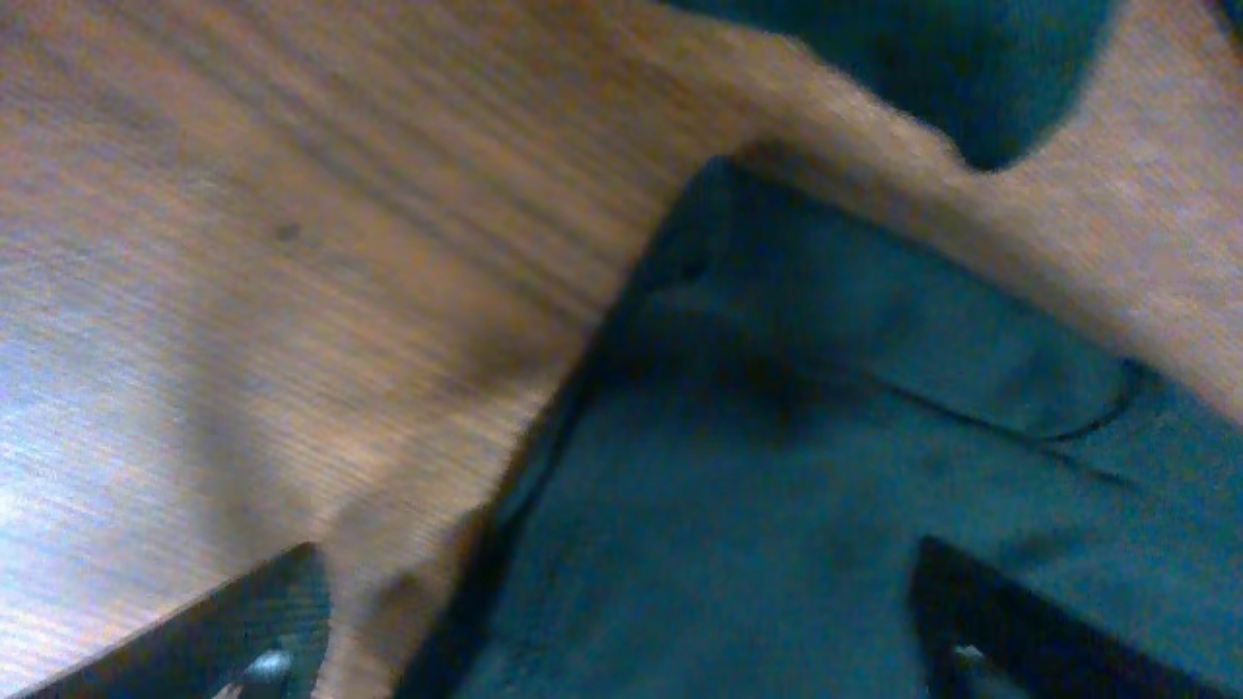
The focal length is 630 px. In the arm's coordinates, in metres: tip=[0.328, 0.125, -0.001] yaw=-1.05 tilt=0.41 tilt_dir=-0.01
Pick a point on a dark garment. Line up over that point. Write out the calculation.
Dark garment: pixel (826, 406)
Going straight down, the gripper lands at: (600, 538)
Gap right in the picture ≈ 0.042 m
Gap up in the picture ≈ 0.022 m
Picture right, in the arm's axes = (cos(yaw), sin(yaw)) = (cos(-1.05), sin(-1.05)) = (0.498, -0.867)
Picture up, in the arm's axes = (-sin(yaw), cos(yaw)) = (0.867, 0.498)
Move = gap right × picture right + gap up × picture up = 0.042 × (0.498, -0.867) + 0.022 × (0.867, 0.498) = (0.040, -0.025) m
New position = tip + move = (0.328, 0.125) + (0.040, -0.025) = (0.368, 0.100) m
Distance to move = √(0.040² + (-0.025)²) = 0.047 m
Already lined up (within 0.02 m)? 0.047 ≥ 0.02, so no
